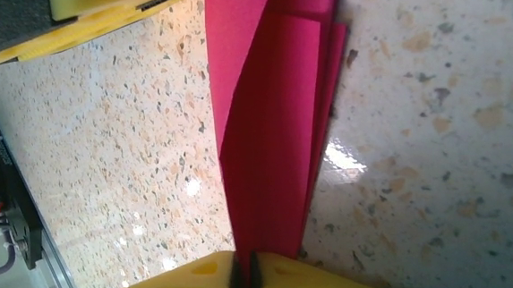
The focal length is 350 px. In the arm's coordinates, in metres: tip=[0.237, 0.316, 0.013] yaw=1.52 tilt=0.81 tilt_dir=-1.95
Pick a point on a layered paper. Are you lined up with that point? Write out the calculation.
Layered paper: at (266, 98)
Spot straight below the gripper: (263, 258)
Offset right in the picture: about 0.005 m
Offset up in the picture: about 0.045 m
Picture right, in the arm's axes = (cos(yaw), sin(yaw)) = (cos(1.52), sin(1.52)) = (0.051, 0.999)
Picture up, in the arm's axes = (-sin(yaw), cos(yaw)) = (-0.999, 0.051)
Move = offset right * picture right + offset up * picture up = 0.005 * (0.051, 0.999) + 0.045 * (-0.999, 0.051) = (-0.045, 0.007) m
Goal = tip + move = (0.237, 0.316) + (-0.045, 0.007) = (0.192, 0.323) m
Distance to move = sqrt((-0.045)^2 + 0.007^2) = 0.046 m
Lined up (within 0.02 m)? 0.046 >= 0.02, so no
